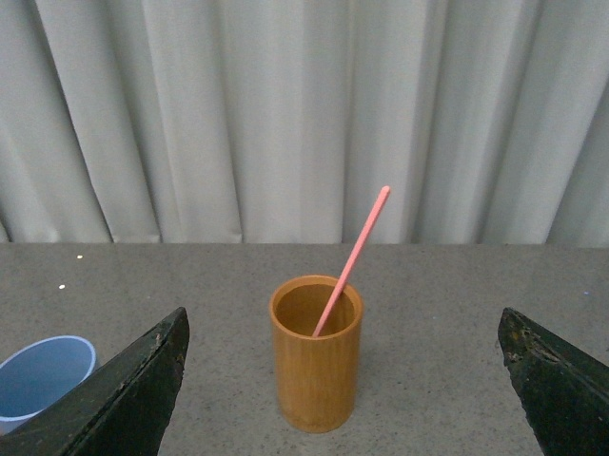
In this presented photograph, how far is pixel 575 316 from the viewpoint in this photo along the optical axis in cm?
49.0

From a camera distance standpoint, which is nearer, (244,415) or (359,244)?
(359,244)

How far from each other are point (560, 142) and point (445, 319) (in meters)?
0.325

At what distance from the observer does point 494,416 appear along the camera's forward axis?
1.217ft

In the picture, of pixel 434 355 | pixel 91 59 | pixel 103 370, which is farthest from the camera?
pixel 91 59

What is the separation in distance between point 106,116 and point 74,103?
40 mm

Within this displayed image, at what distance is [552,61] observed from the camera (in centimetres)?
52.6

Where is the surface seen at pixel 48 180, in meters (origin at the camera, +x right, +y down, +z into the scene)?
(-0.401, -0.081, 0.586)

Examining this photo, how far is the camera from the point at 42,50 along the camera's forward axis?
19.53 inches

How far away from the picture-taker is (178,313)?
9.6 centimetres

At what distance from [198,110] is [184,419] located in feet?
1.255

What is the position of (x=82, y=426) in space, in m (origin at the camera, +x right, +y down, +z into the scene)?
(-0.036, 0.032, 0.061)

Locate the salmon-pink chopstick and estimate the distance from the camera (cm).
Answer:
(352,261), 33.6 cm

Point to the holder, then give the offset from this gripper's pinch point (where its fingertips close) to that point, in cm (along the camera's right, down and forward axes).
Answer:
(316, 353), offset (0.1, 7.4, 19.9)

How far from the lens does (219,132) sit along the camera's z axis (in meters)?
0.545

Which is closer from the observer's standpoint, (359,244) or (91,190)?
(359,244)

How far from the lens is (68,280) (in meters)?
0.559

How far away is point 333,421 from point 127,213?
1.504ft

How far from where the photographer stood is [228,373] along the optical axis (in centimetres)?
41.6
